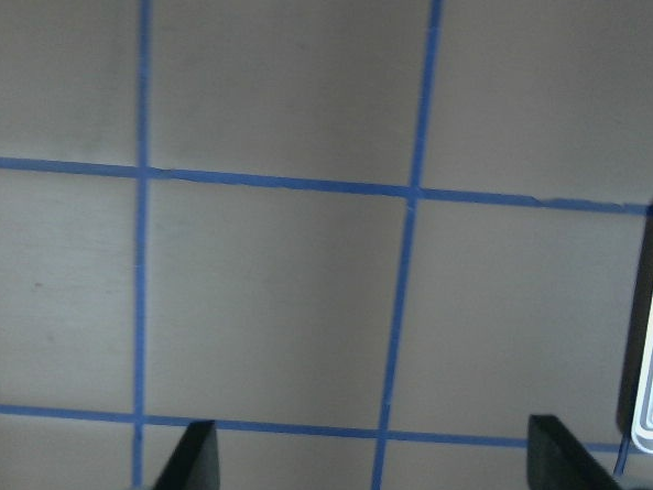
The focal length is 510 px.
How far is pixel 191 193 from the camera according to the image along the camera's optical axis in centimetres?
45.3

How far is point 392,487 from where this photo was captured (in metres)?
0.516

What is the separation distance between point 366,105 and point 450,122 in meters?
0.075

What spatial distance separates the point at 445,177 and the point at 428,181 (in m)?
0.015

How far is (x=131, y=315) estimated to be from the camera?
0.480 meters

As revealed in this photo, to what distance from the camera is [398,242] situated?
0.460 metres

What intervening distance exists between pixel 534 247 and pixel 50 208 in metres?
0.437

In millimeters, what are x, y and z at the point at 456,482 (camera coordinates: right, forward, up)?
(132, 514, -241)

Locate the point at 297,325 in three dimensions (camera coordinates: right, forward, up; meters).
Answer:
(-0.027, 0.479, -0.076)

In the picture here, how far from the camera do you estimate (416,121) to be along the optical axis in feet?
1.432

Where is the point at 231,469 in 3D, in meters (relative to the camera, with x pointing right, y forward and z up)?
(-0.095, 0.514, -0.226)

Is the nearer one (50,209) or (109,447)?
(50,209)

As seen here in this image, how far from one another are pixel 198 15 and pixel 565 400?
0.486 metres

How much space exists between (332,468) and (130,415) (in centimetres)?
20.6

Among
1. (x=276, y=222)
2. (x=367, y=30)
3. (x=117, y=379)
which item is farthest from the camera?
(x=117, y=379)

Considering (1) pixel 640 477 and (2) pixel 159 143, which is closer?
(2) pixel 159 143

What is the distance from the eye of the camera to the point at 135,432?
50.7cm

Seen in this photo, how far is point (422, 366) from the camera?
486 mm

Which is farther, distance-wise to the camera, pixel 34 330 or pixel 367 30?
pixel 34 330

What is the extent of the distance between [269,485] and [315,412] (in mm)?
94

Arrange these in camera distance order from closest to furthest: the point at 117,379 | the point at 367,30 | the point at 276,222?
the point at 367,30
the point at 276,222
the point at 117,379

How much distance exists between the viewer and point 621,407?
49.3 centimetres

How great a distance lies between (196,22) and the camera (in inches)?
16.62
